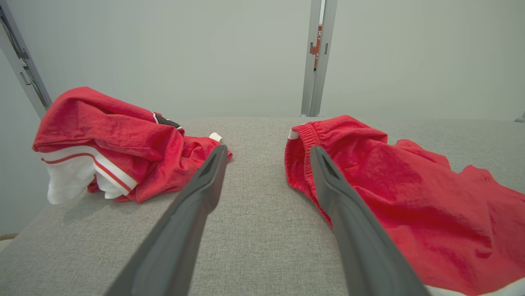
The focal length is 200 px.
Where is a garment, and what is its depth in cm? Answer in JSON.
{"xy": [113, 149], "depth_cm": 21.0}
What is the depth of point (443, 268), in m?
0.168
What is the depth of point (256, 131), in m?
0.398
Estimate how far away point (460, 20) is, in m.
0.642
